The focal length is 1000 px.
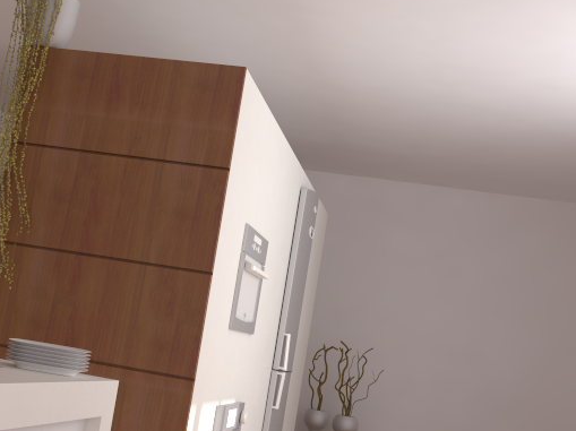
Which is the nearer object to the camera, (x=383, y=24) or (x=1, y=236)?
(x=1, y=236)

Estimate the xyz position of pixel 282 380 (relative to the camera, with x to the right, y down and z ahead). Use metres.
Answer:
(-0.03, 0.93, 5.65)

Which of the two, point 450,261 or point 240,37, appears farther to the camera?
point 450,261

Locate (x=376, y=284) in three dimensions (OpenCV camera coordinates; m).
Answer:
(0.72, 0.57, 8.37)

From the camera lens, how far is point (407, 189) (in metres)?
8.46

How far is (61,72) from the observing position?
12.9 ft

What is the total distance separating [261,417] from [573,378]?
136 inches

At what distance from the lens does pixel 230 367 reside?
4.38 metres

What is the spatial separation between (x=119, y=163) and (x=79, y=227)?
0.96 ft

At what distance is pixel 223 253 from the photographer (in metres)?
3.90

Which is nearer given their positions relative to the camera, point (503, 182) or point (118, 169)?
point (118, 169)

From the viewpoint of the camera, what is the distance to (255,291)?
15.4ft

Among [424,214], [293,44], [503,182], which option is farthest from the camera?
[424,214]

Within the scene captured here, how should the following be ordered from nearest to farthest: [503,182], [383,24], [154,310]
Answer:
[154,310] → [383,24] → [503,182]

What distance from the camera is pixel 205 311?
12.2 feet

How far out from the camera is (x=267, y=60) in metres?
5.50

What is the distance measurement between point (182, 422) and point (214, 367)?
1.33 feet

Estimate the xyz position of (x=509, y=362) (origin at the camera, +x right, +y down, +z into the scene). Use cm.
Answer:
(174, 117, 815)

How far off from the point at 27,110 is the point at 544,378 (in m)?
5.43

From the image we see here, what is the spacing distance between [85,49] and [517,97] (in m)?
2.43

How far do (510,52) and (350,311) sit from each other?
3.89 metres

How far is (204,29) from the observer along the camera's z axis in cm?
512

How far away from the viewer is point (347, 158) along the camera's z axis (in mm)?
7858
